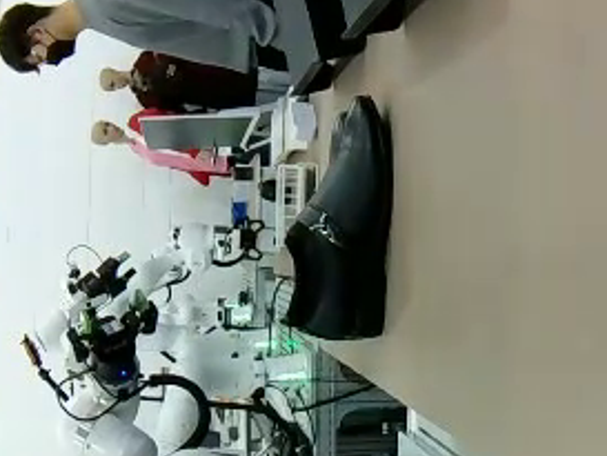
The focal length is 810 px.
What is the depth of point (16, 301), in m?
4.724
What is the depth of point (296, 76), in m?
1.106
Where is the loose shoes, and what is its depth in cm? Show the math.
Pixel: (334, 221)
Endpoints: (331, 338), (347, 110)
Span in pixels = √((347 - 331)² + (338 - 110)²) = 229 px
Physical span ≈ 26.3 cm
Depth = focal length · physical span / span in pixels = 810 · 26.3 / 229 = 93.0 cm
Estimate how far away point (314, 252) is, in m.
0.865
